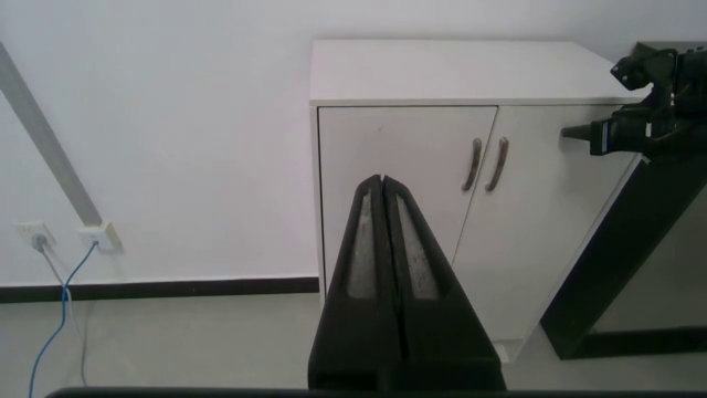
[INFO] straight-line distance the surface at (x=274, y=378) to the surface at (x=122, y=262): 0.574 m
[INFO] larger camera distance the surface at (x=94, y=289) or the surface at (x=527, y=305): The surface at (x=94, y=289)
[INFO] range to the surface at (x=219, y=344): 1.077 m
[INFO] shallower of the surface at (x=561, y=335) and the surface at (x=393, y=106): The surface at (x=393, y=106)
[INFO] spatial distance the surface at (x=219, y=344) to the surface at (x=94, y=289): 0.444 m
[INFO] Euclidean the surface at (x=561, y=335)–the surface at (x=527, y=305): 0.252 m
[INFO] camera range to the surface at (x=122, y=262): 1.080 m
